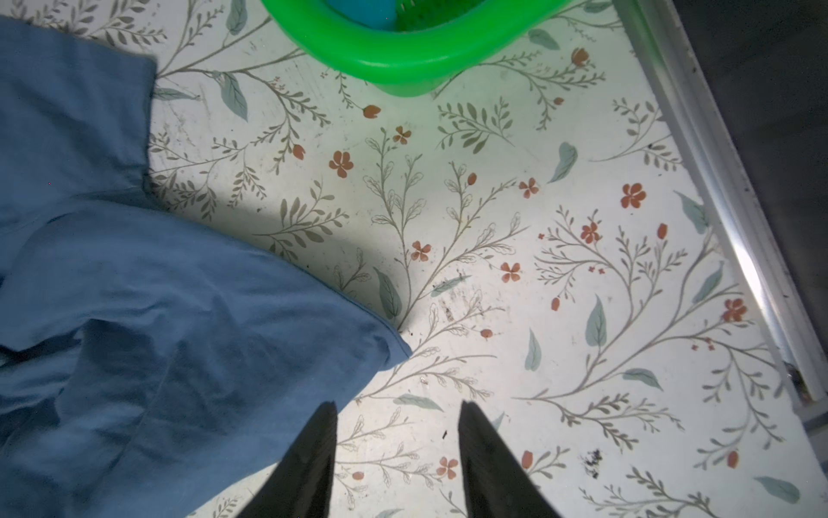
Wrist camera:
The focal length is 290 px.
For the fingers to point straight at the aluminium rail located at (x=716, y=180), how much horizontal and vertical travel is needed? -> 8.4 inches to the right, 1.6 inches up
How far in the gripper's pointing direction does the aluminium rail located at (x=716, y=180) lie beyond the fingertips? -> 5.1 inches
